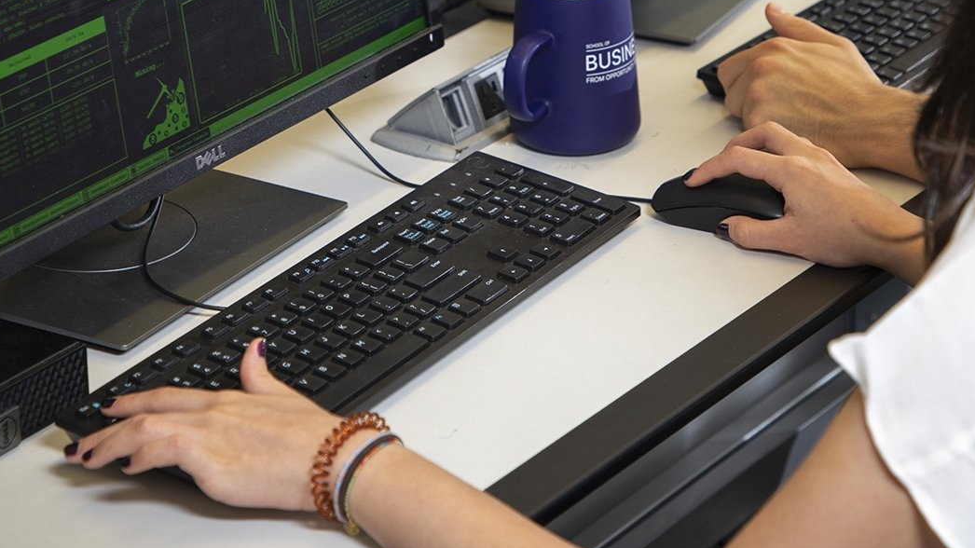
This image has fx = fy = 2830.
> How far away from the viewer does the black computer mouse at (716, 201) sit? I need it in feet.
4.9 feet
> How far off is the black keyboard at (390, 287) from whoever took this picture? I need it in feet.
4.7 feet
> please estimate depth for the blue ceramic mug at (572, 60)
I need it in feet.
5.1 feet
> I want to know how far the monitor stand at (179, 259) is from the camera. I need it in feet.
4.8 feet
